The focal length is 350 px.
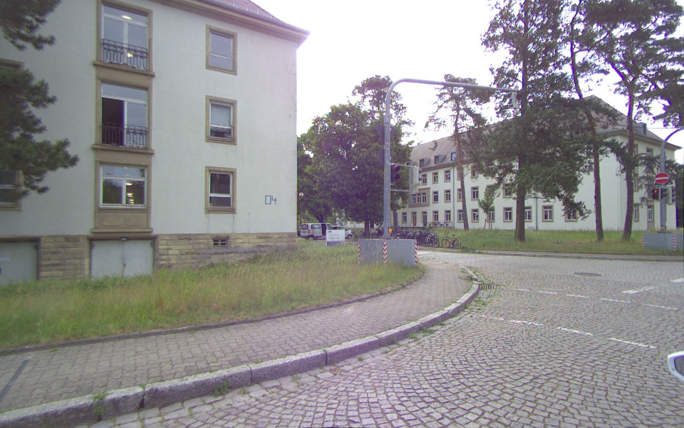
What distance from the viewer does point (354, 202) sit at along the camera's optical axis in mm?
37293

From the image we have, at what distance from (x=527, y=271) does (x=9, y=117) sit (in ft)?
57.5

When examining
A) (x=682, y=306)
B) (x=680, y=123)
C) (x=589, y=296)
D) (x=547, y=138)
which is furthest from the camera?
(x=547, y=138)

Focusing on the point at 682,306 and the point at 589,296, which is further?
the point at 589,296

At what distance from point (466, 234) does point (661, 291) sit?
19.9 m

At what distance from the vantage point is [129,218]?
15.8 metres

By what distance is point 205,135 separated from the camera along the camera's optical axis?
17.5 meters

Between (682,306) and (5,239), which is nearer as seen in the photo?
(682,306)

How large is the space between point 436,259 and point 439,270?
3.75m

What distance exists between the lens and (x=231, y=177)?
18.2 m

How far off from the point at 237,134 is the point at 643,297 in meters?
17.2

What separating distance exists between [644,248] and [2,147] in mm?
27028

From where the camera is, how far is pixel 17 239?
14193 mm

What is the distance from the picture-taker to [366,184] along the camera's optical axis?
105ft

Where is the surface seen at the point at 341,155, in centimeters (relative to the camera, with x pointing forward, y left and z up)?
(3540, 34, 594)

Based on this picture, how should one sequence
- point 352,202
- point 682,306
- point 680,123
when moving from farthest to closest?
point 352,202, point 680,123, point 682,306

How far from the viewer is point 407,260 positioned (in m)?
11.5

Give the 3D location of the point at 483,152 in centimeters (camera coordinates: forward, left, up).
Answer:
(2574, -1022, 449)

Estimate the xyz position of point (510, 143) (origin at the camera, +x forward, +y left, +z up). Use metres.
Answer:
(21.94, -10.36, 4.41)

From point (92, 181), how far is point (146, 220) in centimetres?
263

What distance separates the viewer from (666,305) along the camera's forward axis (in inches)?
254

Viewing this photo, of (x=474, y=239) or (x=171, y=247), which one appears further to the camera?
(x=474, y=239)

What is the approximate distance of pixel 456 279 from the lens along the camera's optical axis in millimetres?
9661
